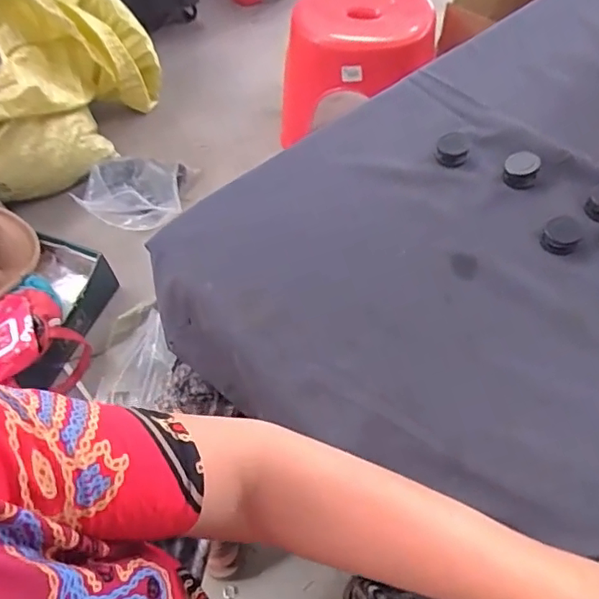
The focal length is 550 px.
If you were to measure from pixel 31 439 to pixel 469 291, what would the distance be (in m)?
0.386

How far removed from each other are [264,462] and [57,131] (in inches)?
43.46

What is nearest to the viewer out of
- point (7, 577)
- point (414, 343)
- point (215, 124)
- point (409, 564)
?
point (7, 577)

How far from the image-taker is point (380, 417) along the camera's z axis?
1.471 ft

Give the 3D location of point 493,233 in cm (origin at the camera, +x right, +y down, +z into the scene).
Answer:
(18.6, -6.3, 54.5)

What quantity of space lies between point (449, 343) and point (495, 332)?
0.042 m

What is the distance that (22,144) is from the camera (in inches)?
45.61

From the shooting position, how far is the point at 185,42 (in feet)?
5.225

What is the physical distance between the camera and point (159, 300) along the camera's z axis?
1.788ft

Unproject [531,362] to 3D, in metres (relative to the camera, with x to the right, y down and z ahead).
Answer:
(0.195, 0.054, 0.472)

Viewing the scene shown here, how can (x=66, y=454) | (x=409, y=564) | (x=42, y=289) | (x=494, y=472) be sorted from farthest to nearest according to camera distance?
(x=42, y=289) > (x=494, y=472) > (x=409, y=564) > (x=66, y=454)

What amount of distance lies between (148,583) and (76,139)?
1146mm

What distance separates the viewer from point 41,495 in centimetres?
24.5

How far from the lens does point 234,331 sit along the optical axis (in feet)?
1.633

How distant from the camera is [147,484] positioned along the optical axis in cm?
27.8

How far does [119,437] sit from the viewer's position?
0.281 m

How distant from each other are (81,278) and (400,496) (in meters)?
0.884

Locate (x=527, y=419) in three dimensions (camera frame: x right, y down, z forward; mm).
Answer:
(182, 96, 444)

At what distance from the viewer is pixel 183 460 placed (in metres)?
0.300

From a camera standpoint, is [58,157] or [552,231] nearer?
[552,231]

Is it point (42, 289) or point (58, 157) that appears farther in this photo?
point (58, 157)

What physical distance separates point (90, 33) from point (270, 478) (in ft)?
3.837

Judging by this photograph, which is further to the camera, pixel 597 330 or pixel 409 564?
pixel 597 330
